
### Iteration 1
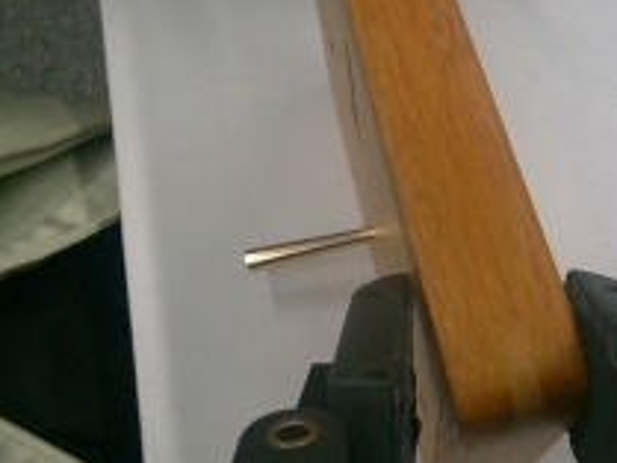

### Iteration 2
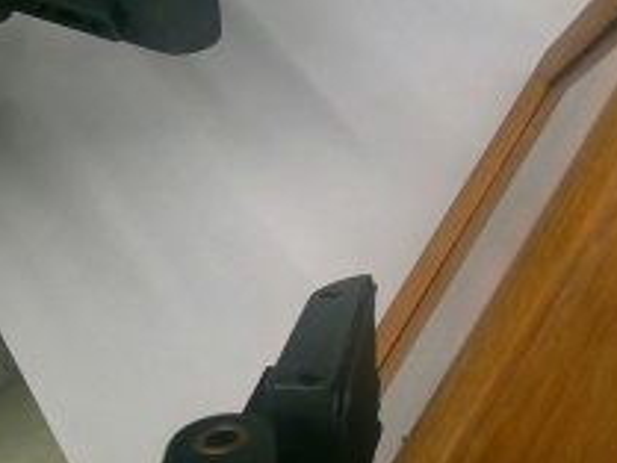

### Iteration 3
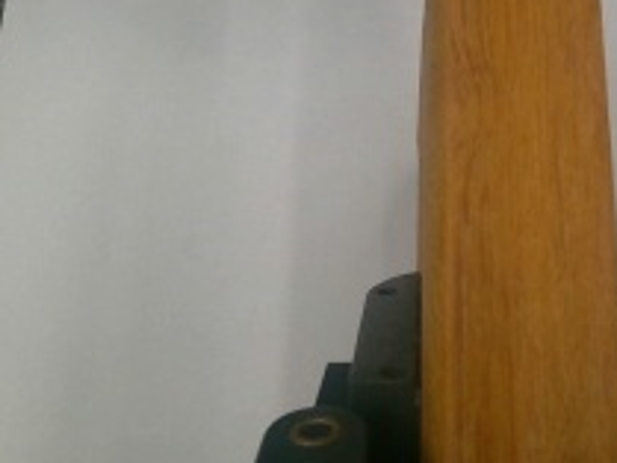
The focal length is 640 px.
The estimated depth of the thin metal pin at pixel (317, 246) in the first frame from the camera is 0.228 meters.
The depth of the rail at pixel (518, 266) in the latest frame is 0.071 meters.
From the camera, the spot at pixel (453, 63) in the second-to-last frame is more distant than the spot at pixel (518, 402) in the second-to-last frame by 0.142 meters.
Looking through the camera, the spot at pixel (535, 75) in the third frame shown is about 0.078 meters away.
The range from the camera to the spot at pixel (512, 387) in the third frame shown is 0.067 meters.
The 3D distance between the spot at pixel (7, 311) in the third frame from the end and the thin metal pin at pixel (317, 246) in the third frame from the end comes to 0.135 meters.
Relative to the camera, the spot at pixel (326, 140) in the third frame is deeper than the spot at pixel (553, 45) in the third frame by 0.142 meters.
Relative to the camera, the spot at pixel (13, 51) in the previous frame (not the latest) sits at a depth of 0.279 meters.
